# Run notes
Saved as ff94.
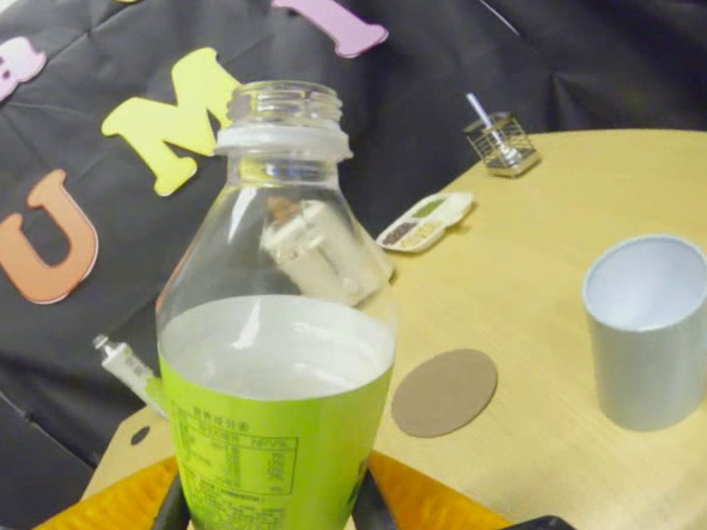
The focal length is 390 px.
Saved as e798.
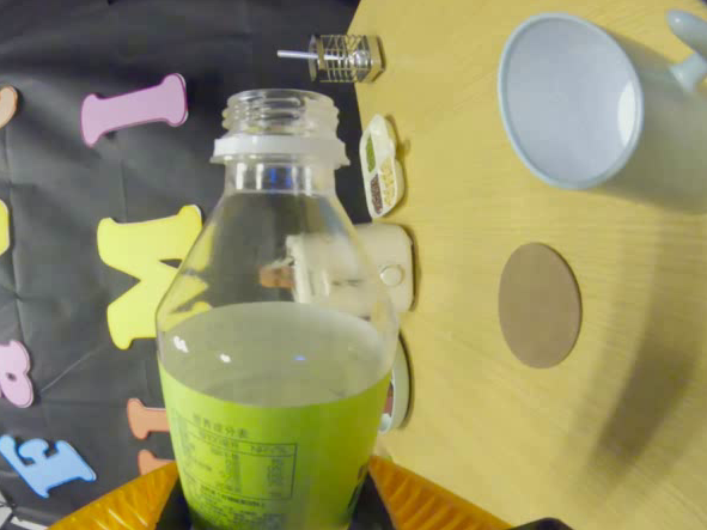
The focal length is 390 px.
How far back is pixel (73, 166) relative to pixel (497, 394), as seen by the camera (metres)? 0.382 m
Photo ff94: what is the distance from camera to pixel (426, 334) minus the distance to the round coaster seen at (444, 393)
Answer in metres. 0.099 m
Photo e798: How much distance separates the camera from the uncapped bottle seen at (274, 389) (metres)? 0.066 m
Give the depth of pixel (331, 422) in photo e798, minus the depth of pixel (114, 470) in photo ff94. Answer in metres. -0.400 m
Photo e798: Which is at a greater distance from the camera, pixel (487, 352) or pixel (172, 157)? Pixel (172, 157)
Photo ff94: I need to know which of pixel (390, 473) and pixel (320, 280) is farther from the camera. Pixel (390, 473)
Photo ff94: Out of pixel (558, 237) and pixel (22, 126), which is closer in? Pixel (558, 237)
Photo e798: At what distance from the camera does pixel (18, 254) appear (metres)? 0.695 m
